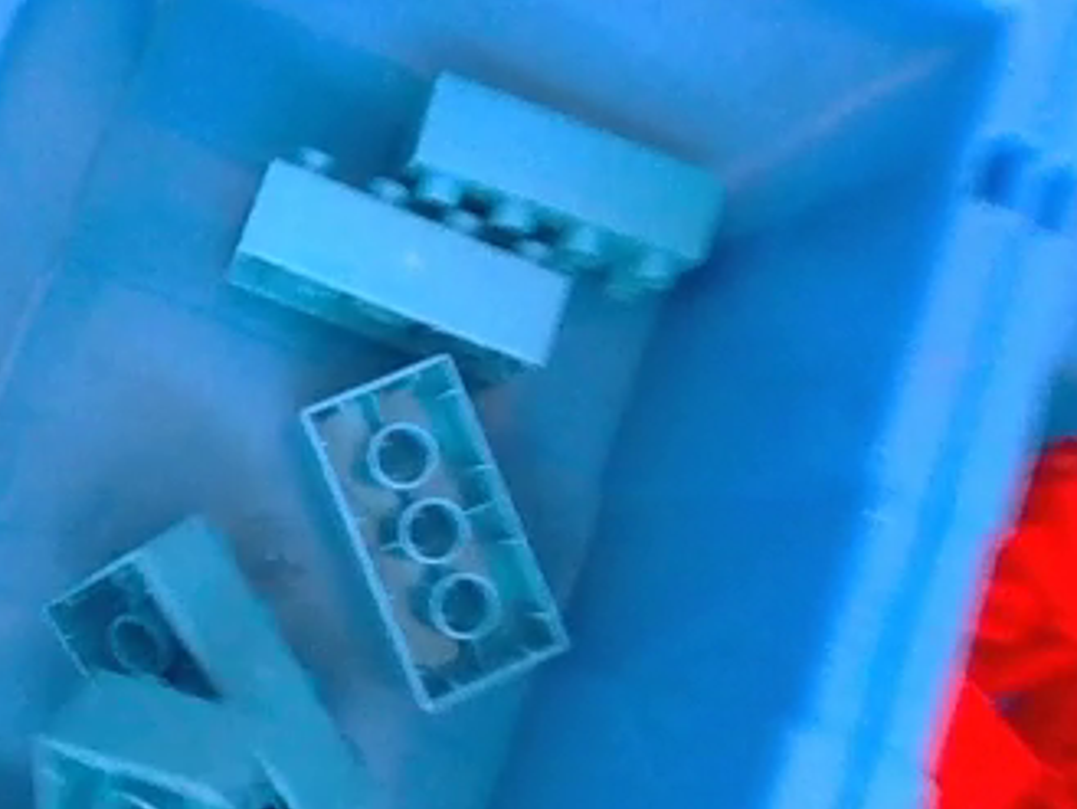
distance from camera to the blue brick at [437, 538]:
26.1 cm.
the blue brick at [437, 538] max extent:
6.5 cm.
the blue brick at [437, 538] width (real):
3.3 cm.
